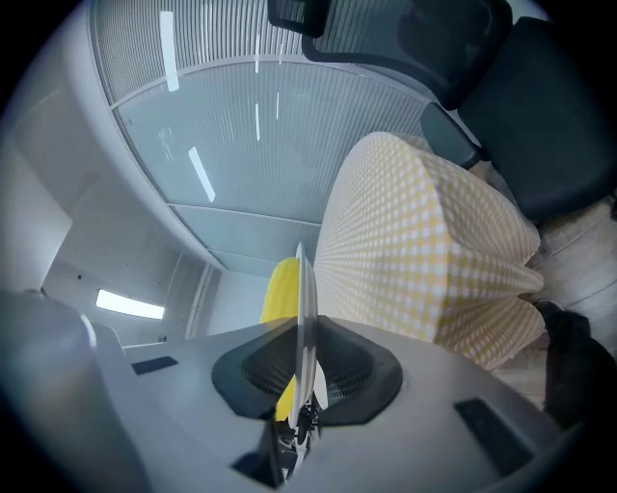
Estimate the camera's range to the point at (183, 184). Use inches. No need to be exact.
38 in.
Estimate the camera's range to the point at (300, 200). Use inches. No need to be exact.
42 in.
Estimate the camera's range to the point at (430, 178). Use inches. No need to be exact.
6 in.
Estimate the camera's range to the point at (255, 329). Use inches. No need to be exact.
3 in.
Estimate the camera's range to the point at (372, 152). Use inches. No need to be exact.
12 in.
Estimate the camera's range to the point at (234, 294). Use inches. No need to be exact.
114 in.
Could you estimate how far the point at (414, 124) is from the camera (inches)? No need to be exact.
19 in.
